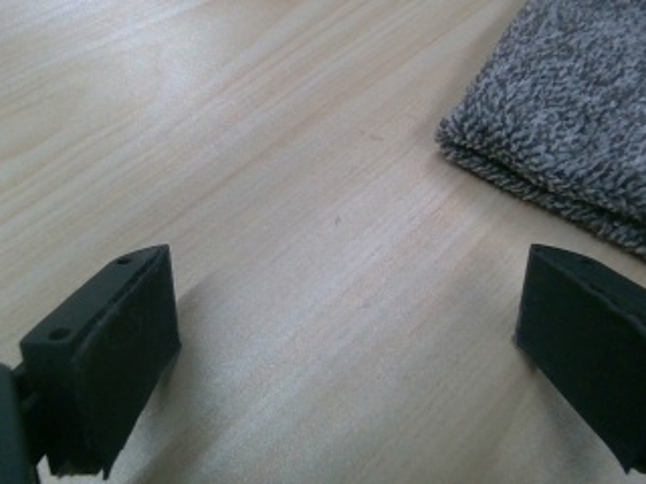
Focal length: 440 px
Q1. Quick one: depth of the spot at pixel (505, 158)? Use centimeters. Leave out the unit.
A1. 12

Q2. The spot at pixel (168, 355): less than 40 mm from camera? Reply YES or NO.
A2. NO

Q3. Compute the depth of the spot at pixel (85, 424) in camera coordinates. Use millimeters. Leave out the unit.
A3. 60

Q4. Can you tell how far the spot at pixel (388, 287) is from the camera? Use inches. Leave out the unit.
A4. 4

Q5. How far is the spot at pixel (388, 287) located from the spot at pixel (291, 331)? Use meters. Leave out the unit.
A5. 0.03

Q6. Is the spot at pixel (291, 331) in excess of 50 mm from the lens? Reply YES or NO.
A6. YES

